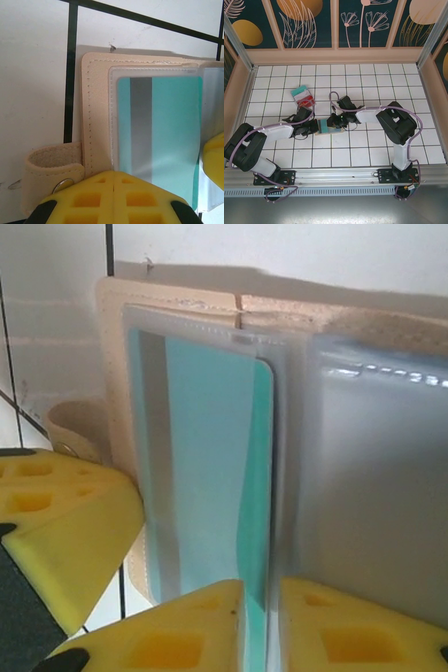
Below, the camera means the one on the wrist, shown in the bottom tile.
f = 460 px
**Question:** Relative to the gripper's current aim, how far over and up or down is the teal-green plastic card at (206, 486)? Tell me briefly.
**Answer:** I'd say 0.5 inches left and 0.6 inches up.

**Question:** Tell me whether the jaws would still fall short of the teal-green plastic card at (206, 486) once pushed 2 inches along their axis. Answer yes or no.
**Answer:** No

